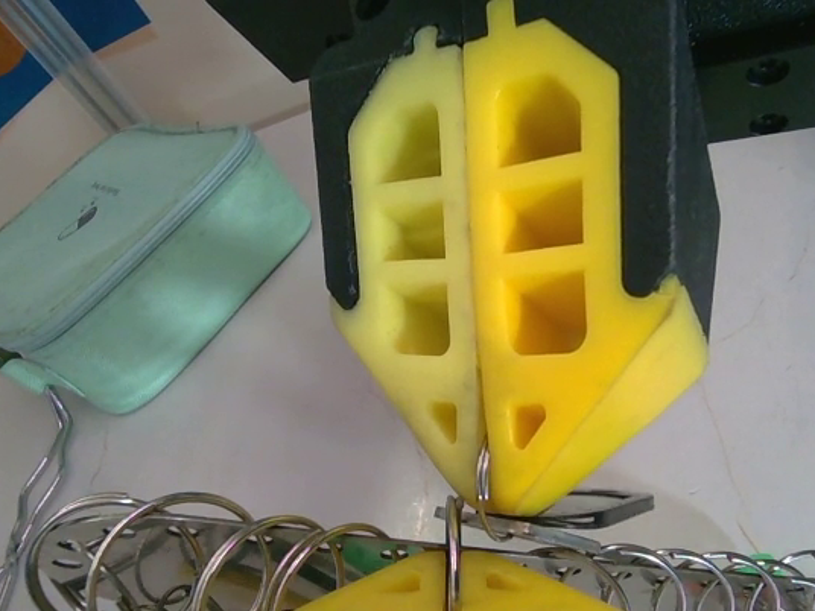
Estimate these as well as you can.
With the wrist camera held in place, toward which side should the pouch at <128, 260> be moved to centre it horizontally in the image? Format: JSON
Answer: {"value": "right"}
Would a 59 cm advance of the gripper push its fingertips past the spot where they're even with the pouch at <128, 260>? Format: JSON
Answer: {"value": true}
